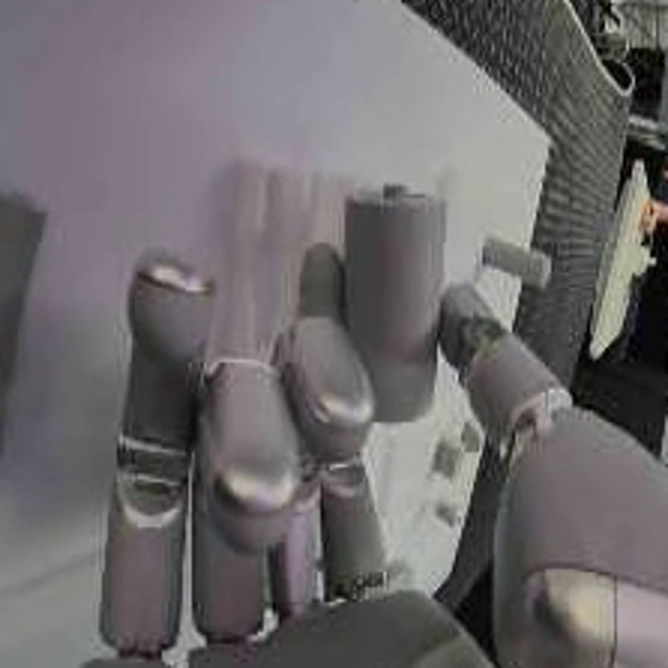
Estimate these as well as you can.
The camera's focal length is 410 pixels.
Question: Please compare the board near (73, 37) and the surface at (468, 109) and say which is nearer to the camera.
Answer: The board near (73, 37)

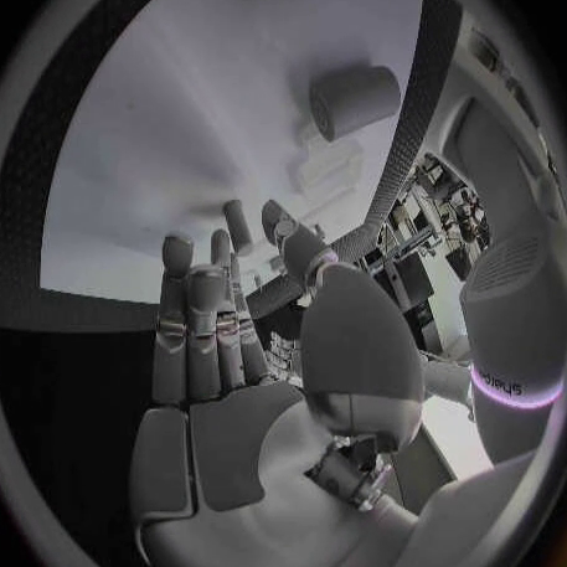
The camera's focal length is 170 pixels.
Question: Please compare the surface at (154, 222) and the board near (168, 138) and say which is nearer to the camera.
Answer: The board near (168, 138)

